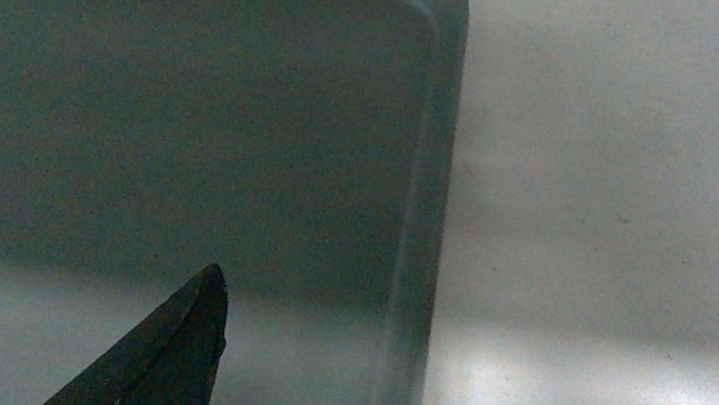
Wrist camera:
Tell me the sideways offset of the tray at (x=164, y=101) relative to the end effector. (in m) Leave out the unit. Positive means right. -0.083
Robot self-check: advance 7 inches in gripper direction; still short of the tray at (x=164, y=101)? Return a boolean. false
